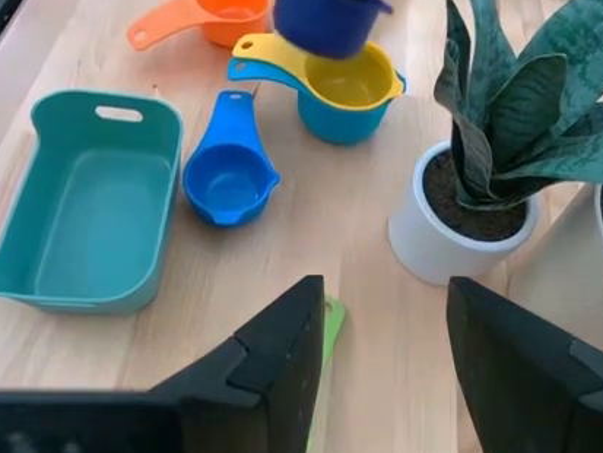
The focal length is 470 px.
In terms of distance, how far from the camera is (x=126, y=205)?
0.378 meters

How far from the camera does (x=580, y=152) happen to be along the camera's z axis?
0.785 ft

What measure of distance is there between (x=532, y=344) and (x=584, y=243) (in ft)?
0.782

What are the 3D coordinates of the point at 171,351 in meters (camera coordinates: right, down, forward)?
(-0.088, 0.086, 0.332)

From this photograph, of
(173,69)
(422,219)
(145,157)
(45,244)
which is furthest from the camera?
(173,69)

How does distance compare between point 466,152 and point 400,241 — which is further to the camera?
point 400,241

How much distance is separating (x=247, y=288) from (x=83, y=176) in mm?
159

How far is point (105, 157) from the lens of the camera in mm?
395

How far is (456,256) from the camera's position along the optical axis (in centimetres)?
32.1

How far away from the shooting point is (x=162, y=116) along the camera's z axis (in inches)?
14.25

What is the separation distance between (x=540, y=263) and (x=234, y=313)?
225 mm

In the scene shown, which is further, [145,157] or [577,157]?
[145,157]

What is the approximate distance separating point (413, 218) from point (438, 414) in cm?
14.1

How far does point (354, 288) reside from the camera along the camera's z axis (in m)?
0.368

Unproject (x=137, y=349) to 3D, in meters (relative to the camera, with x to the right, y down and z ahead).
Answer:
(-0.110, 0.084, 0.330)

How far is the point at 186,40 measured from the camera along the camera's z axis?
47.3cm

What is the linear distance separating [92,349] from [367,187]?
0.246 meters

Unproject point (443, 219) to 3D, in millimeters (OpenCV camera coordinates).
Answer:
(101, -5, 325)

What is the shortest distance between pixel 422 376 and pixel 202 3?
1.248 feet

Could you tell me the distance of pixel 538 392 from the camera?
0.064 metres

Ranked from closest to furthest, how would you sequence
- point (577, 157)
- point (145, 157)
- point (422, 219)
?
1. point (577, 157)
2. point (422, 219)
3. point (145, 157)

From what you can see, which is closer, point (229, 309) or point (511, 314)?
point (511, 314)

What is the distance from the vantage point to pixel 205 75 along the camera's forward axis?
45.5 centimetres
